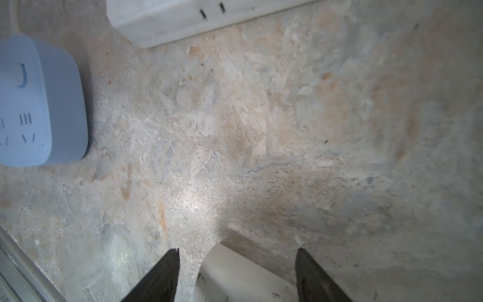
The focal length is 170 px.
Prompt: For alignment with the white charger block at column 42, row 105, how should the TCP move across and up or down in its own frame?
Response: Shift 155 mm left and 64 mm up.

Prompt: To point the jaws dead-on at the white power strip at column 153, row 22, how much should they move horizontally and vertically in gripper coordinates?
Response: The gripper should go 55 mm left and 114 mm up.

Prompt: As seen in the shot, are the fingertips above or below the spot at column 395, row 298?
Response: The fingertips appear above the spot at column 395, row 298 in the shot.

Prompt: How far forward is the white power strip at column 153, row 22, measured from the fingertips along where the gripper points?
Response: I'd say 77 mm.

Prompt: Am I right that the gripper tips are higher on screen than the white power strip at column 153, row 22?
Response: No.

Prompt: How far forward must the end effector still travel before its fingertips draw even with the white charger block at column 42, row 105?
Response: Roughly 76 mm.

